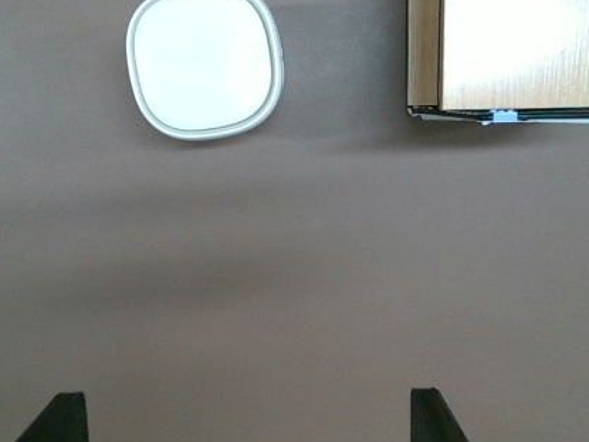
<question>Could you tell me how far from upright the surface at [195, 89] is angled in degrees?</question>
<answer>88°</answer>
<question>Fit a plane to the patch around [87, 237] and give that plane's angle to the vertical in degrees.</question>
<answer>90°</answer>
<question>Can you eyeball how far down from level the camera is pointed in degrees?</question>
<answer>78°</answer>
